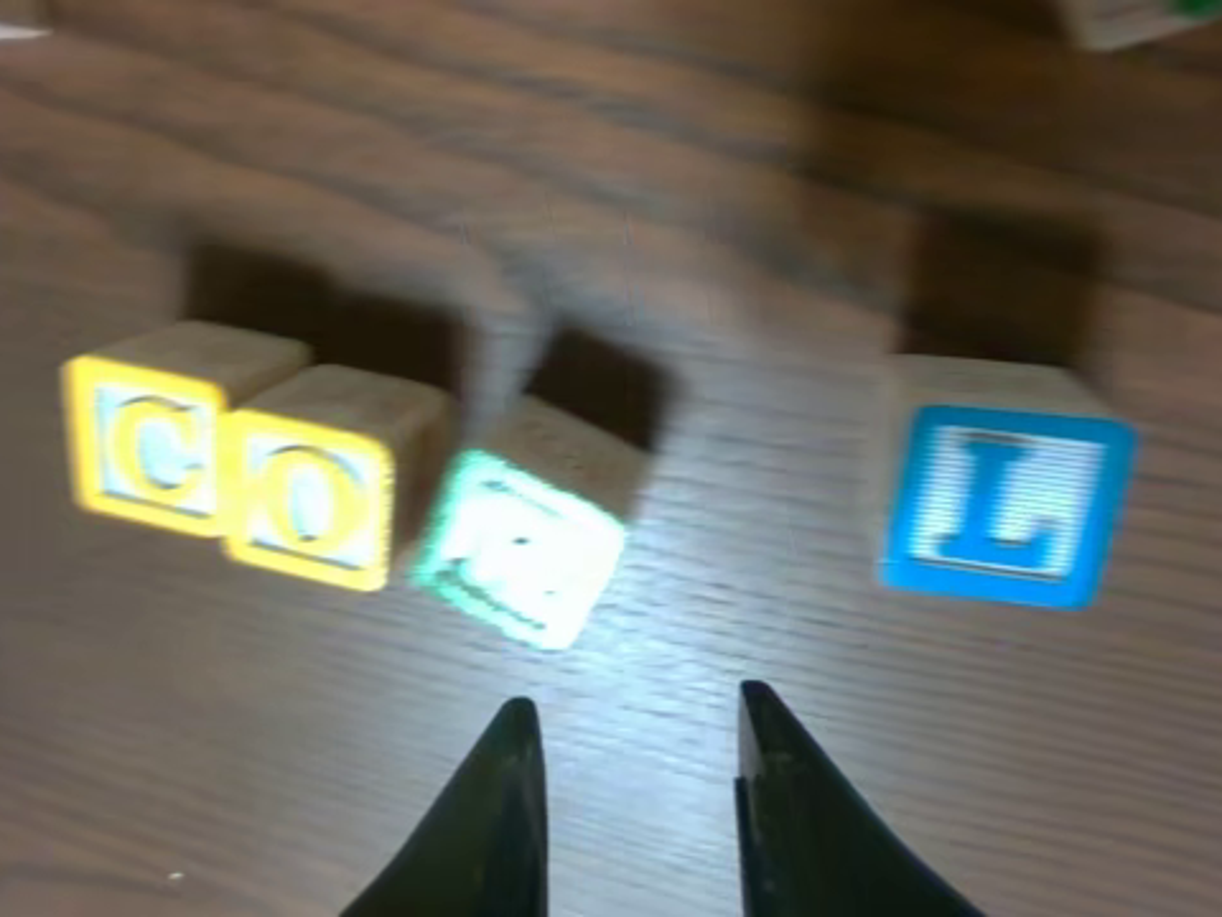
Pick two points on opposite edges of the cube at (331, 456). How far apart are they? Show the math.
True size: about 4.0 cm
Edge pixels: (302, 574), (354, 369)
Apparent size = sqrt((354 - 302)^2 + (574 - 369)^2) = 211 px
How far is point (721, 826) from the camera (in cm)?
18.9
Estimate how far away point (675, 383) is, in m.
0.15
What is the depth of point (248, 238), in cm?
16.0
